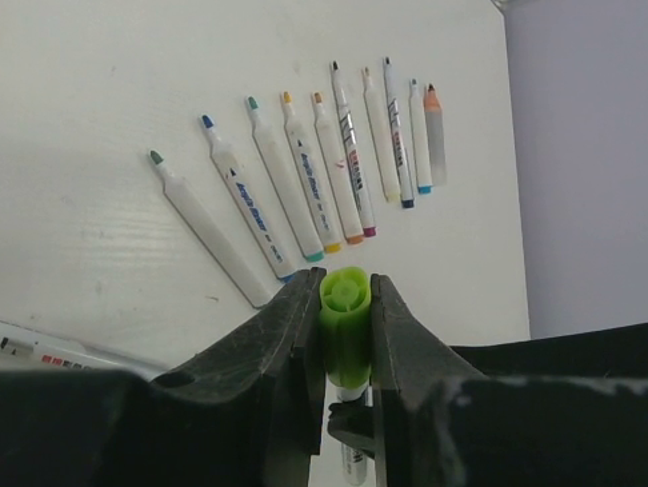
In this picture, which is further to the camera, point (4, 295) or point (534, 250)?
point (534, 250)

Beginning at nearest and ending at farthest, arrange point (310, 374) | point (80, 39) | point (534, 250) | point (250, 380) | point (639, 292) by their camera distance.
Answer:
point (250, 380), point (310, 374), point (80, 39), point (639, 292), point (534, 250)

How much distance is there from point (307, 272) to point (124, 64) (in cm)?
17.0

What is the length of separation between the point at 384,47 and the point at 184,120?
0.812ft

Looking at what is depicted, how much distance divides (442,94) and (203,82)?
0.336 meters

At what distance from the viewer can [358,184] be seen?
39.3cm

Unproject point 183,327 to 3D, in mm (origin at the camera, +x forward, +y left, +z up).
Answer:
(267, 70, -42)

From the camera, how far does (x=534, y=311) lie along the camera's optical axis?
79.5cm

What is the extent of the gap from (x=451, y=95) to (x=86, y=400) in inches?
23.19

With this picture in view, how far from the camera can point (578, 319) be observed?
753 millimetres

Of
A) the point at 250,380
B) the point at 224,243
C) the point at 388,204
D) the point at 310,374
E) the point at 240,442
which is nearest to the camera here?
the point at 240,442

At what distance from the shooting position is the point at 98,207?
0.774 ft

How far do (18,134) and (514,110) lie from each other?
0.767 m

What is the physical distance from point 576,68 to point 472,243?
385 mm

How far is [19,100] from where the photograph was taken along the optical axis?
0.697 feet

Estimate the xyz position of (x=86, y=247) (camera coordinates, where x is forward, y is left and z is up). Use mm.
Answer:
(230, 101, -2)

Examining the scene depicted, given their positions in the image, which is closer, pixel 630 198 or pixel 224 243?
pixel 224 243

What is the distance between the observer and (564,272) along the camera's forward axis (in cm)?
76.7

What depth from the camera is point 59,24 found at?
8.92 inches

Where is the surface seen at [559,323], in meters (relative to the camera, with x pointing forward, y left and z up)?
(0.770, -0.358, -0.122)

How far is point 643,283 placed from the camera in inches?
27.50

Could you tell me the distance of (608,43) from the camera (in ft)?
2.407

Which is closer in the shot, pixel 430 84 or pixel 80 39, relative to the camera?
pixel 80 39
